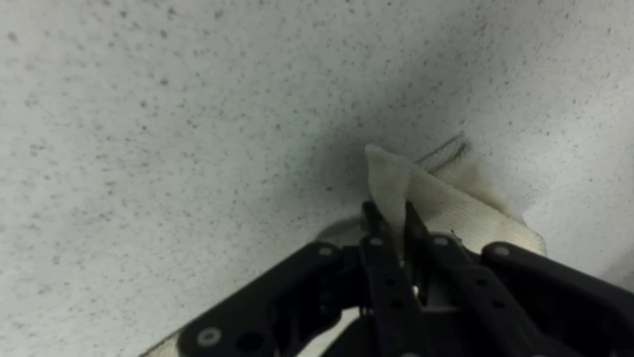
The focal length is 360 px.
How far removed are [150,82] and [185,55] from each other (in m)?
0.014

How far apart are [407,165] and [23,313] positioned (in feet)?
0.541

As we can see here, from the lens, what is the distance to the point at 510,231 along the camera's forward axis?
18.4 centimetres

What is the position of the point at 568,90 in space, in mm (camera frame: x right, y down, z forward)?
(134, -47, 195)

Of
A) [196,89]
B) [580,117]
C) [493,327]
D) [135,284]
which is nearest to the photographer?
[493,327]

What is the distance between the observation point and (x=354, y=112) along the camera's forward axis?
0.487ft

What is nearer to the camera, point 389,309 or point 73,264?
point 389,309

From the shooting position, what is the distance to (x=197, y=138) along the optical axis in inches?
5.05

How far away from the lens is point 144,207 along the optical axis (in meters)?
0.134

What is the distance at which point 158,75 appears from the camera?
113 millimetres

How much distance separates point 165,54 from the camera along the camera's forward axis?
0.362 feet

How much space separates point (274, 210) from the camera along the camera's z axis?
0.520ft

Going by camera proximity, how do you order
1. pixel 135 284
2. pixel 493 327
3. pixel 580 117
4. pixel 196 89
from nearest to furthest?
pixel 493 327 → pixel 196 89 → pixel 135 284 → pixel 580 117

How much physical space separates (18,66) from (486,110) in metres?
0.182

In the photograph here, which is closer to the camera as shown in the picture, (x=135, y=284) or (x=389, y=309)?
(x=389, y=309)

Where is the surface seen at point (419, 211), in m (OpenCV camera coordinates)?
(0.047, 0.015, 0.169)

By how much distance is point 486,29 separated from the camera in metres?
0.153

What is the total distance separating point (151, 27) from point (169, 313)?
0.125 metres

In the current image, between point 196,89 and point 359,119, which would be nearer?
point 196,89

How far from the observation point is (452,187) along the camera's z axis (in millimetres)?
175

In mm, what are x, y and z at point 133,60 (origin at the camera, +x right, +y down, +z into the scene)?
(-55, -35, 108)

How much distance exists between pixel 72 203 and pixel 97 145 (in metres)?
0.024

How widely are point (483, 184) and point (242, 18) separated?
14.9cm
